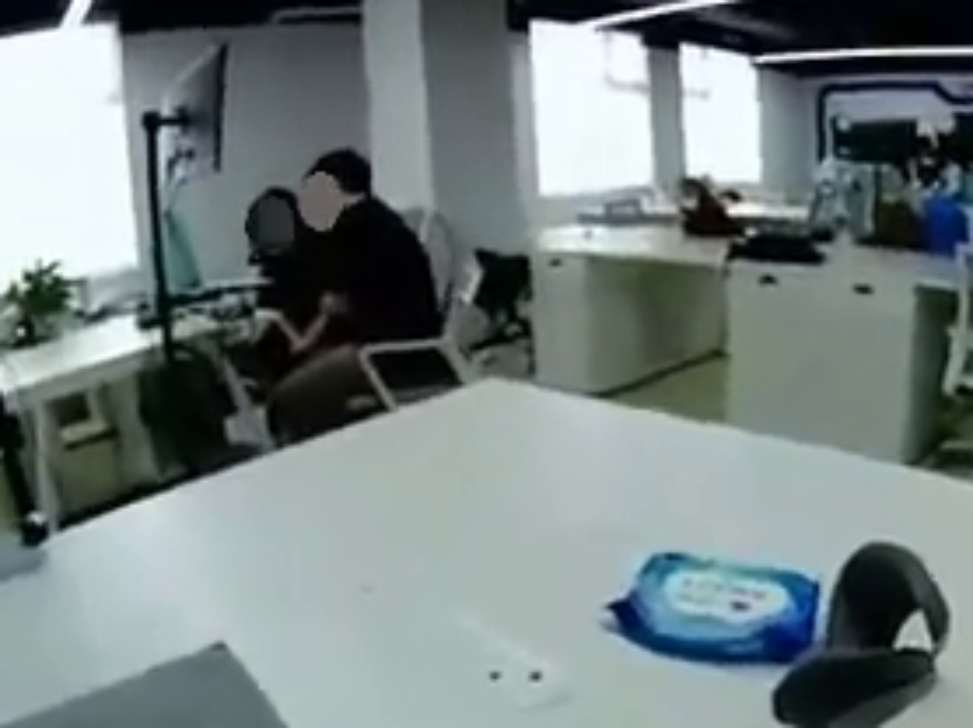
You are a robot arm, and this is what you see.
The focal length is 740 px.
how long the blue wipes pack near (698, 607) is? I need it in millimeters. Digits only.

165

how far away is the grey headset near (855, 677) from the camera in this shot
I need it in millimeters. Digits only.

425

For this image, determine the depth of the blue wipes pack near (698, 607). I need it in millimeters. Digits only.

626

